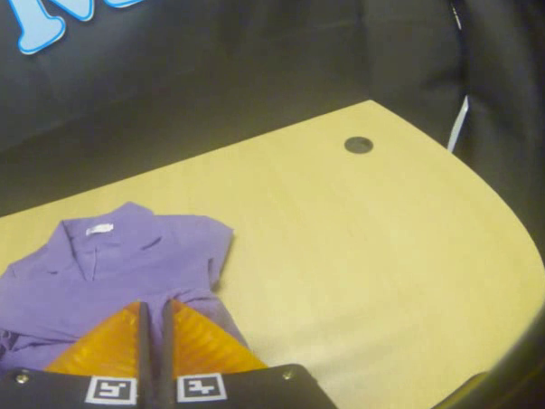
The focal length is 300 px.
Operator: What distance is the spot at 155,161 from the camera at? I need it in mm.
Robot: approximately 559 mm
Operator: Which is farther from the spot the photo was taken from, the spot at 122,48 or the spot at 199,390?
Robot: the spot at 122,48
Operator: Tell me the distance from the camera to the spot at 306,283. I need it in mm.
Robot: approximately 354 mm
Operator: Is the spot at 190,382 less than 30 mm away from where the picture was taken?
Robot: no
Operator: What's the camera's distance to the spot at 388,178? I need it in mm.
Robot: approximately 467 mm
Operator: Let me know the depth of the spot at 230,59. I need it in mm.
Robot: approximately 463 mm
